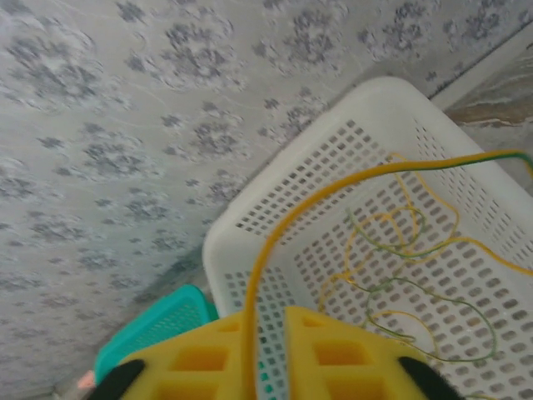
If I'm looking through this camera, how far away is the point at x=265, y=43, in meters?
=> 0.233
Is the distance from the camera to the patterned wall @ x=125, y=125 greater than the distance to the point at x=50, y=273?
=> no
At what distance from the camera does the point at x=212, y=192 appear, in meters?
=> 0.361
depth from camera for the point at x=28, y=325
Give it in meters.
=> 0.475
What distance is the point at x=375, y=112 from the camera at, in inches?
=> 11.0
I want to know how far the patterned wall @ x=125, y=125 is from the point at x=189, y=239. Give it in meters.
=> 0.213
